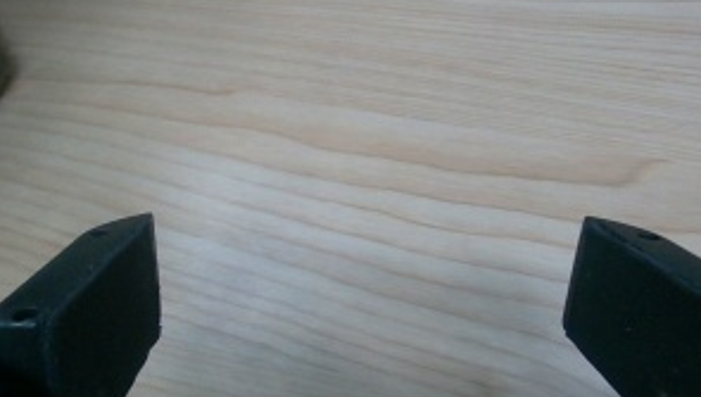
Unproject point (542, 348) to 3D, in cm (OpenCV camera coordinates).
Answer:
(4.5, 3.5, 12.3)

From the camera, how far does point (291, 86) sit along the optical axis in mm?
180

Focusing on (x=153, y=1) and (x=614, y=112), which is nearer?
(x=614, y=112)

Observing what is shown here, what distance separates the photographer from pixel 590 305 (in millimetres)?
91

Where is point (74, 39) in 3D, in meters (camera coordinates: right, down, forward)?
(-0.111, -0.064, 0.201)

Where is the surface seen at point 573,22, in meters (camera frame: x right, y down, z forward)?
(0.081, -0.064, 0.198)

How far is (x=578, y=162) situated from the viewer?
0.516 feet

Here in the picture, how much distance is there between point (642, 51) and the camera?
0.613ft

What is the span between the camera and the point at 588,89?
0.578 ft

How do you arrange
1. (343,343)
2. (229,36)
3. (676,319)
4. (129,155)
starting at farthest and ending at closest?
(229,36), (129,155), (343,343), (676,319)

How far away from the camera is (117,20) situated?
0.209 m

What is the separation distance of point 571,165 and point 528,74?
0.040 m

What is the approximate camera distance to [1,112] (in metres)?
0.176

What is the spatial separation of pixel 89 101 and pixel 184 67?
0.118 ft

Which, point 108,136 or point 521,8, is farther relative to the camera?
point 521,8

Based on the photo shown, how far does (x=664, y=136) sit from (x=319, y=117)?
104mm

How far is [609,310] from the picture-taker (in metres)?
0.087

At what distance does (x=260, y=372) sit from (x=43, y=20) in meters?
0.183

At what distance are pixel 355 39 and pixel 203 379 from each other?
133 millimetres

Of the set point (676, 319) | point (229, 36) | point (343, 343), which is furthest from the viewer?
point (229, 36)

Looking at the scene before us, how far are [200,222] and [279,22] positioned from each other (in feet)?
0.315

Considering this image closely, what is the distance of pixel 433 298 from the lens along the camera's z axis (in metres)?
0.131
